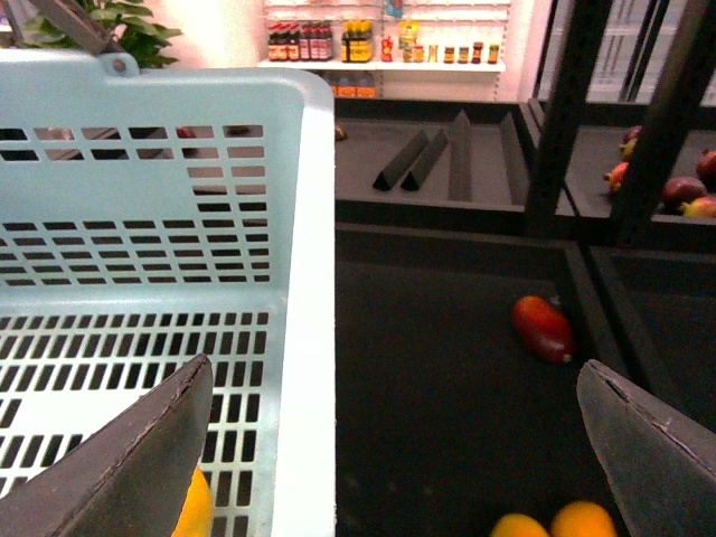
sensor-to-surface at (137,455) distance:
2.8 inches.
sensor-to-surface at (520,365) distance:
24.9 inches.
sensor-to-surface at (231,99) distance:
10.3 inches.
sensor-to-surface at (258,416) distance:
12.5 inches.
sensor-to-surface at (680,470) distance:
2.9 inches.
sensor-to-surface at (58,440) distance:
12.1 inches.
